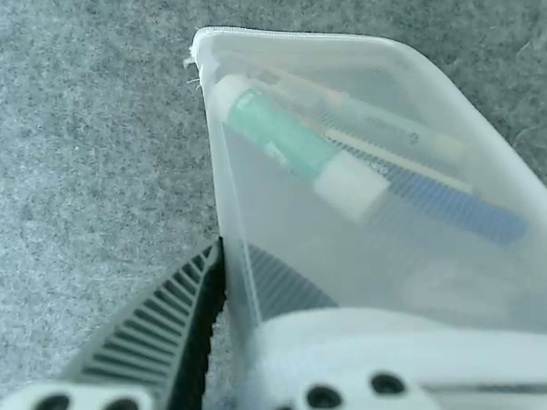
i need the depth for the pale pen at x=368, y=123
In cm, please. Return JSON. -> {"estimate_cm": 23.8}
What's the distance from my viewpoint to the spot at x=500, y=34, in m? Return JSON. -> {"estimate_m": 0.266}
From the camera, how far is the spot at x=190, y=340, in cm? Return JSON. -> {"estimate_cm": 9.2}
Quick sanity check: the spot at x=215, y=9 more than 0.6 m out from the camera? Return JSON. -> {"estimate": false}
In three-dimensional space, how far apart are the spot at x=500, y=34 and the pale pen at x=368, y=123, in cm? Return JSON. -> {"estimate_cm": 11.4}
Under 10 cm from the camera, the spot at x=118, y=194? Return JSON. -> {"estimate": false}
